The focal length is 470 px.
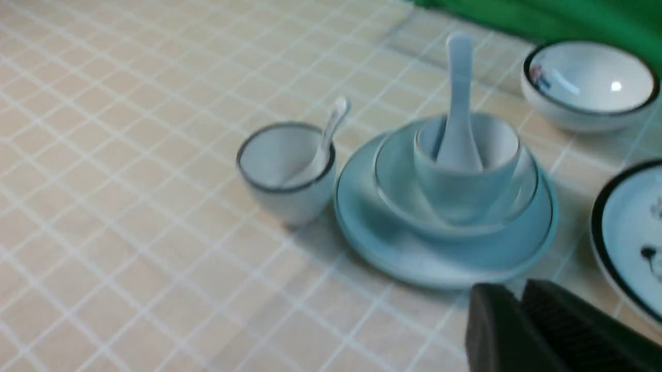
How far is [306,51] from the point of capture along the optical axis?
1.902ft

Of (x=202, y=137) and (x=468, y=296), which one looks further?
(x=202, y=137)

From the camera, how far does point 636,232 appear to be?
1.266 ft

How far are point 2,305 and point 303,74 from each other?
0.371 m

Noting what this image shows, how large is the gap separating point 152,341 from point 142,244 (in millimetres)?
94

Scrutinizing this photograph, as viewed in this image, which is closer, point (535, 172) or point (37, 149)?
point (535, 172)

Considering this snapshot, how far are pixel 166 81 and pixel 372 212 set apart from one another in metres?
0.316

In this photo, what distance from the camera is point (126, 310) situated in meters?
0.378

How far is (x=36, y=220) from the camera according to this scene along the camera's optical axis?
17.30 inches

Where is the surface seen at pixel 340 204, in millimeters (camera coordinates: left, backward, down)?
(0, -407, 8)

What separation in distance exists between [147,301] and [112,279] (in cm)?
4.1

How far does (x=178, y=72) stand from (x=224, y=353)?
36.1 cm

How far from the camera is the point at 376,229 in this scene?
40.1 centimetres

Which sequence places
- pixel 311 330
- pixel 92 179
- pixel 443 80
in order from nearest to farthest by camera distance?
1. pixel 311 330
2. pixel 92 179
3. pixel 443 80

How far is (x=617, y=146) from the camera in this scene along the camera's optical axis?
0.451m

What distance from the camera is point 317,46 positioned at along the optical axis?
58.5 centimetres

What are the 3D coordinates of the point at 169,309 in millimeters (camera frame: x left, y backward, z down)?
(136, -376, 92)

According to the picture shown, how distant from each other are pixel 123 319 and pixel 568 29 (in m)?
0.528

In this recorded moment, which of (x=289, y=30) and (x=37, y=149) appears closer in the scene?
(x=37, y=149)

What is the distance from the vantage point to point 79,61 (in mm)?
595

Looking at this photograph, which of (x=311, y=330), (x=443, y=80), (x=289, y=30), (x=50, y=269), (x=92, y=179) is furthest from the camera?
(x=289, y=30)

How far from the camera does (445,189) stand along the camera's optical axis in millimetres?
334

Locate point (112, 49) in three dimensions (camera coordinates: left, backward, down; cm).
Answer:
(29.3, -60.7, -18.7)
